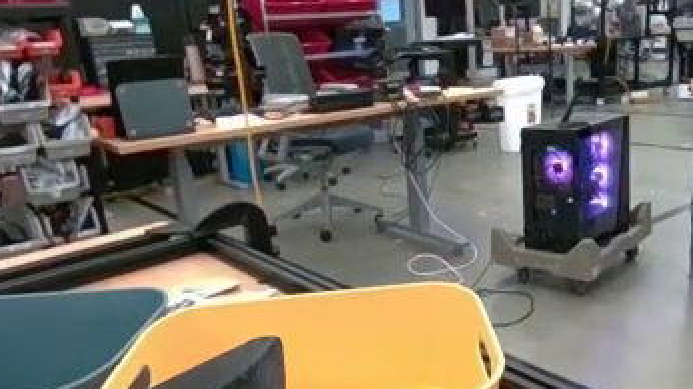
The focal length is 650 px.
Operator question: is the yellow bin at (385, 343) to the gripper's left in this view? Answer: yes
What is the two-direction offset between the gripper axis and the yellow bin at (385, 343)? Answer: Move 5.0 cm left and 16.2 cm down.
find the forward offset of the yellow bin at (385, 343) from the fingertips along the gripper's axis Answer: About 29.4 cm along the axis.
